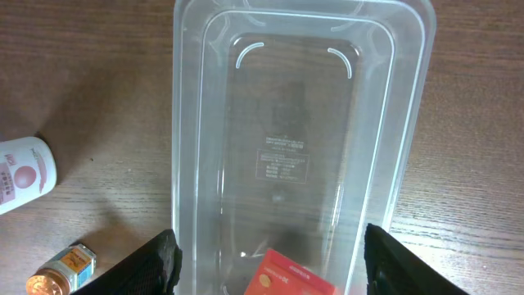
How far sideways must you move the gripper to be aligned with the container at 299,70?
Options: right 34 mm | left 34 mm
-> right 34 mm
Which way is the white bottle from the fingertips, left or right, and how far?
Options: right 222 mm | left 222 mm
-> left 222 mm
For the next grasp on the orange box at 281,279, shift left or shift right?
Options: right | left
-> right
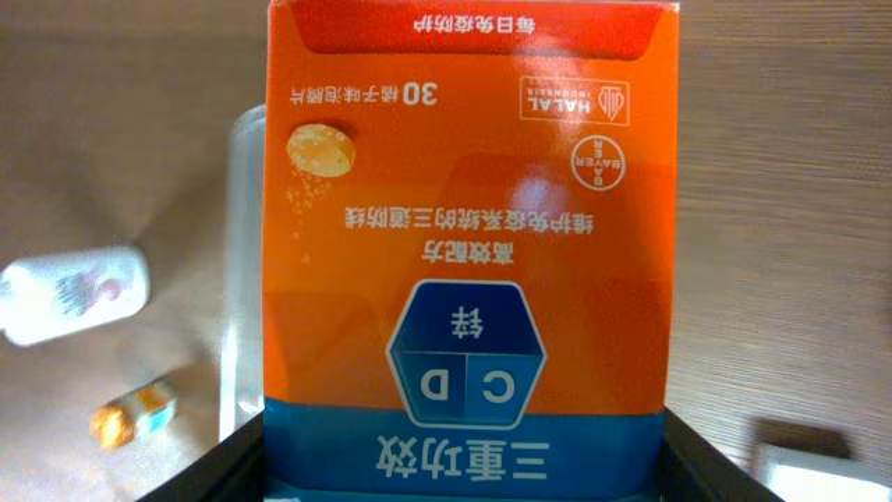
How far sideways must you move the gripper to be aligned with the white bottle?
Options: left 290 mm | right 290 mm
-> left 290 mm
